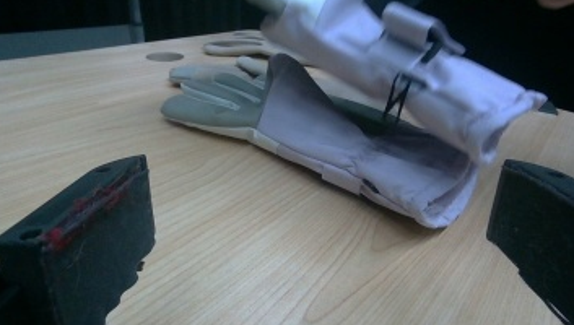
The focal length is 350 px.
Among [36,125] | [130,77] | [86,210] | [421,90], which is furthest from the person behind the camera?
[130,77]

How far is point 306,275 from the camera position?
0.168 m

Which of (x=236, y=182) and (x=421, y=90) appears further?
(x=236, y=182)

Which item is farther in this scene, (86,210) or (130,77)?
(130,77)

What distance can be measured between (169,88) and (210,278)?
26.4 centimetres

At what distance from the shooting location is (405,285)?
16.7cm

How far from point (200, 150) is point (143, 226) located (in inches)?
7.32

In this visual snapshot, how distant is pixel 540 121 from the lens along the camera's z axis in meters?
0.370

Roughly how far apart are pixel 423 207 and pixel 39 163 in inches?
9.61

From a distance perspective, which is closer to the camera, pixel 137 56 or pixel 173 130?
pixel 173 130

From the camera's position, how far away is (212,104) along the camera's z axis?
308mm

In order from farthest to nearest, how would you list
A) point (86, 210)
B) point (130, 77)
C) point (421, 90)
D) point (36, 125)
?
point (130, 77), point (36, 125), point (421, 90), point (86, 210)

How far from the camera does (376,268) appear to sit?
0.576 feet

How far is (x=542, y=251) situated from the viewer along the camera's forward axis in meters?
0.077

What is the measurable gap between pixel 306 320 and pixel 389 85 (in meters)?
0.128

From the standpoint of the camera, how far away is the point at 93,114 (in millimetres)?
304

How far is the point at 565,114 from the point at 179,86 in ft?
1.403

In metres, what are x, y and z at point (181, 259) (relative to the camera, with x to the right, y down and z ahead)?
(-0.051, 0.047, 0.171)

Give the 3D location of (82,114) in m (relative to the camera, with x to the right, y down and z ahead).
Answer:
(-0.177, -0.042, 0.302)

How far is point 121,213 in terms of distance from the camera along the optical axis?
7.3 centimetres

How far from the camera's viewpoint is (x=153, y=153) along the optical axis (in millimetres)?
256

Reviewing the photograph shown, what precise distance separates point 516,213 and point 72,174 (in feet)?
0.785

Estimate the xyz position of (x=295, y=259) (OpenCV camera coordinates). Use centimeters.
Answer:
(0.4, 4.9, 17.7)
